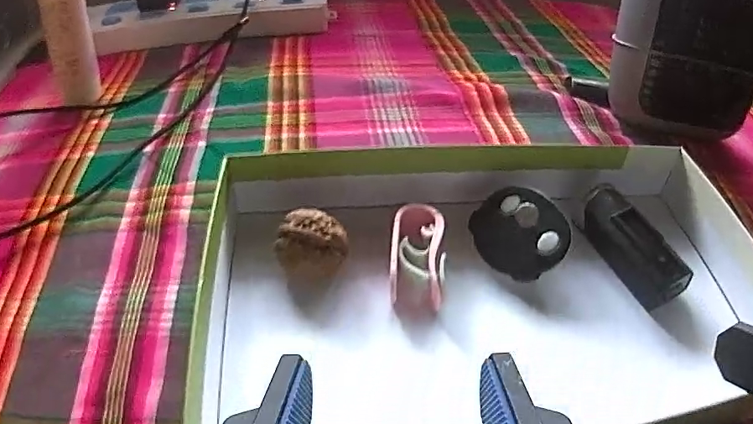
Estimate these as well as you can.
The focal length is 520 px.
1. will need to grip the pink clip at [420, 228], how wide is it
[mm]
About 22 millimetres.
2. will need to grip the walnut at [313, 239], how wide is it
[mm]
About 30 millimetres.
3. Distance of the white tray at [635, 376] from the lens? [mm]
About 192 millimetres.
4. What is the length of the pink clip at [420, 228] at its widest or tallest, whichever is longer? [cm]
About 5 centimetres.
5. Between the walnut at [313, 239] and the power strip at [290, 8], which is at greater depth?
The power strip.
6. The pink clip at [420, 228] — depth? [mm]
About 226 millimetres.
